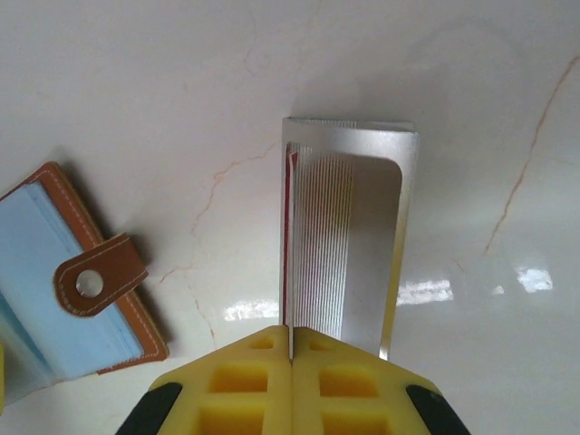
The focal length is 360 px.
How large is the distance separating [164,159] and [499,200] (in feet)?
0.41

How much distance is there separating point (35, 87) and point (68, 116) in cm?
1.9

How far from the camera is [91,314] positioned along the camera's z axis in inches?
5.01

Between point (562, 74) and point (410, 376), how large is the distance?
3.87 inches

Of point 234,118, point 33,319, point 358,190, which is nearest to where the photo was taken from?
point 358,190

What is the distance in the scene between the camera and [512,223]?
0.12 m

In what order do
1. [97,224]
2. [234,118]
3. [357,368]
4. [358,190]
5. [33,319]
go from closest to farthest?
1. [357,368]
2. [358,190]
3. [234,118]
4. [97,224]
5. [33,319]

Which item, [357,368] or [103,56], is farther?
[103,56]

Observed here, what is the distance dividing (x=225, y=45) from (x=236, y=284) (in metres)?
0.10

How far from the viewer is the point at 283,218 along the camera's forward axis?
139 millimetres

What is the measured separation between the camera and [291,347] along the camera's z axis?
77 millimetres

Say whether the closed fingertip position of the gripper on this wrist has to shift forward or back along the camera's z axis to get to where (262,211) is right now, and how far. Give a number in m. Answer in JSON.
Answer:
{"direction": "forward", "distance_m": 0.048}

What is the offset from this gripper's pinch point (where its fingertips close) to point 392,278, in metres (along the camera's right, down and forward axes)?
(0.034, -0.013, 0.026)

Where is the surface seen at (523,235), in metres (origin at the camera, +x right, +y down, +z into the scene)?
(0.079, 0.006, 0.119)

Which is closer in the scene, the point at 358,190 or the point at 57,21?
the point at 358,190

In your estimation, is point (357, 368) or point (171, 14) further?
point (171, 14)

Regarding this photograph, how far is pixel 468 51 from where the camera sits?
0.11 meters

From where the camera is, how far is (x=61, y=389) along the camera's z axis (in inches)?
8.63

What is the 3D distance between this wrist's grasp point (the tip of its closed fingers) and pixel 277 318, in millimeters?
64

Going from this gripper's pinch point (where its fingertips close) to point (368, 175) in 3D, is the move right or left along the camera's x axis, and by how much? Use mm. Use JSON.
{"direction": "right", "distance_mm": 23}

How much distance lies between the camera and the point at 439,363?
142 mm

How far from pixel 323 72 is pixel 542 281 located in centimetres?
10.4

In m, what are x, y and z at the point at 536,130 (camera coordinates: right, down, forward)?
(0.077, -0.027, 0.109)

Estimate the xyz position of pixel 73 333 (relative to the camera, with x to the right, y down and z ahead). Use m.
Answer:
(-0.111, 0.060, 0.183)

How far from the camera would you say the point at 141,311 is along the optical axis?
0.548 feet

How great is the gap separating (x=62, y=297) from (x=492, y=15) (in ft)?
0.53

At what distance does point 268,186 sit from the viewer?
13.8 centimetres
